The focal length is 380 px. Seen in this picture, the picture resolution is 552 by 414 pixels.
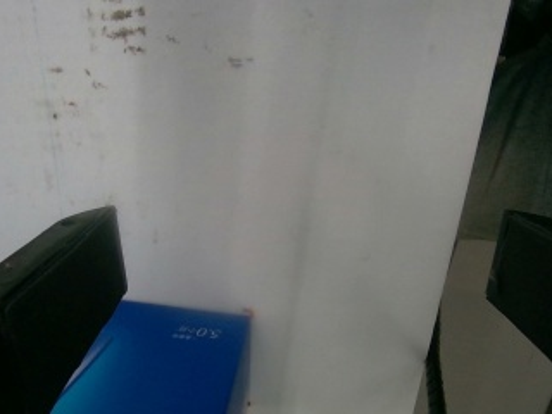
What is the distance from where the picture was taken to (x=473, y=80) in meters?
0.235

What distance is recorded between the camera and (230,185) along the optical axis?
0.268 m

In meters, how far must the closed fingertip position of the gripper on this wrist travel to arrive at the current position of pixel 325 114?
0.153

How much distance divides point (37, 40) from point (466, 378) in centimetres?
120.7

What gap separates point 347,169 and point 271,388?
199 mm

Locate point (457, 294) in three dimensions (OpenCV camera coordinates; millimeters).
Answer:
(470, 226, 976)

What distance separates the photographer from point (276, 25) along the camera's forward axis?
0.234m

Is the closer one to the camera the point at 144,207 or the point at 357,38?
the point at 357,38

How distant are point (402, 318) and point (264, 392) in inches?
5.30

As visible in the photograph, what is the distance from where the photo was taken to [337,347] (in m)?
0.302

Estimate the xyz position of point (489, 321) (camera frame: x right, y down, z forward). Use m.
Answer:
(0.558, 0.301, 0.988)

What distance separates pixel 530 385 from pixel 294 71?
118.9 cm

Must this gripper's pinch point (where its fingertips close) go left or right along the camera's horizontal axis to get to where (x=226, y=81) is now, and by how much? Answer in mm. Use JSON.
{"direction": "left", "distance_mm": 40}

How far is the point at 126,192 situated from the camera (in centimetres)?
27.7

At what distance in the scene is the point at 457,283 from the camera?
38.08 inches

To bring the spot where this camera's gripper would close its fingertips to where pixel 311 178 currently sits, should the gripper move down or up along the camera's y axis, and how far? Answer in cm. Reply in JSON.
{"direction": "up", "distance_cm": 2.7}

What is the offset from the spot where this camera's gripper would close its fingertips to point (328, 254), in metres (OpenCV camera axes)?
(0.032, 0.027, 0.164)

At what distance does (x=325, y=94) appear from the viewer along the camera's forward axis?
0.801 feet

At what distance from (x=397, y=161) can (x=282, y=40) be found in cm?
10.9

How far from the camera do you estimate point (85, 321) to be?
3.03 inches

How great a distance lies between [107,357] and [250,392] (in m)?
0.134

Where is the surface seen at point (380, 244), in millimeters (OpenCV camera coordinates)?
(75, 27, 272)

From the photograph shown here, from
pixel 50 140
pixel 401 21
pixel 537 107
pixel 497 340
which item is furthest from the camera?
pixel 497 340

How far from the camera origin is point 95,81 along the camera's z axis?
0.254 metres

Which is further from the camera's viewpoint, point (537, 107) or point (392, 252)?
point (537, 107)

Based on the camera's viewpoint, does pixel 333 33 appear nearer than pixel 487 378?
Yes

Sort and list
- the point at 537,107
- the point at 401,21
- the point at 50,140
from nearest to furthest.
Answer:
the point at 401,21
the point at 50,140
the point at 537,107
